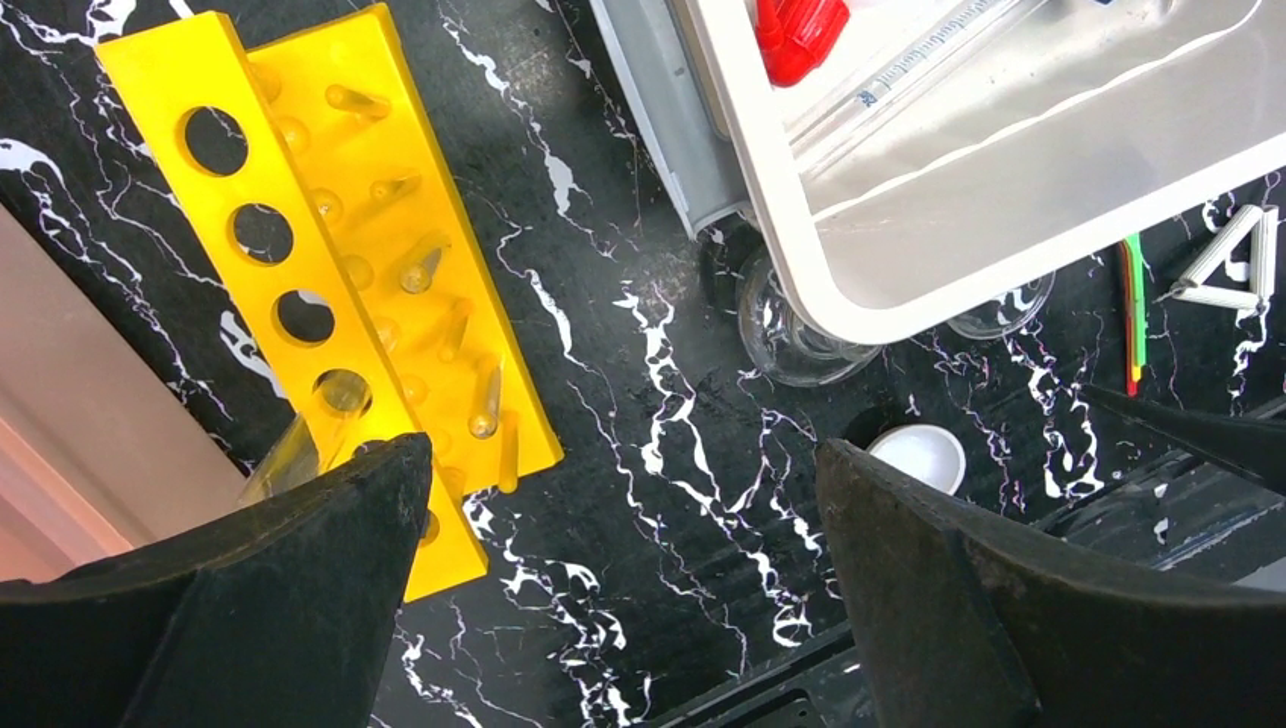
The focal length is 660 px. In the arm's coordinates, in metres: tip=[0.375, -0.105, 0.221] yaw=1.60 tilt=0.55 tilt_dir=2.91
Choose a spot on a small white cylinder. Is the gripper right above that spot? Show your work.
Small white cylinder: at (1247, 216)
Where the gripper would land: (563, 274)
Offset right in the picture ≈ 0.390 m
Offset up in the picture ≈ 0.027 m
Picture right, in the arm's axes = (cos(yaw), sin(yaw)) = (cos(1.60), sin(1.60)) = (-0.029, 1.000)
Picture up, in the arm's axes = (-sin(yaw), cos(yaw)) = (-1.000, -0.029)
Move = offset right × picture right + offset up × picture up = 0.390 × (-0.029, 1.000) + 0.027 × (-1.000, -0.029) = (-0.038, 0.389) m
New position = tip + move = (0.375, -0.105) + (-0.038, 0.389) = (0.337, 0.284) m
Distance to move = √((-0.038)² + 0.389²) = 0.391 m
Lined up (within 0.02 m)? 0.391 ≥ 0.02, so no
